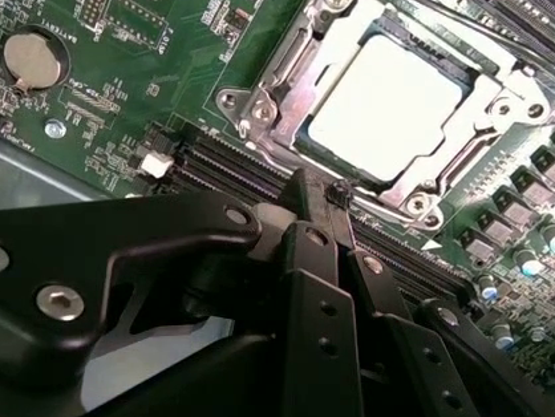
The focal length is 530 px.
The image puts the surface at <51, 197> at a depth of 20 cm.
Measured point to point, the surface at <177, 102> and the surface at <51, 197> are 6 cm apart.
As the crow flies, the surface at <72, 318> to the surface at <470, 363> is 8 cm.
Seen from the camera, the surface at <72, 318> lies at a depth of 7 cm.
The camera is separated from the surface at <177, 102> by 20 cm.
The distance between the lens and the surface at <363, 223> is 22 cm.
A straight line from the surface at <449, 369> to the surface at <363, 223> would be 13 cm long.
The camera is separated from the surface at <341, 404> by 7 cm.
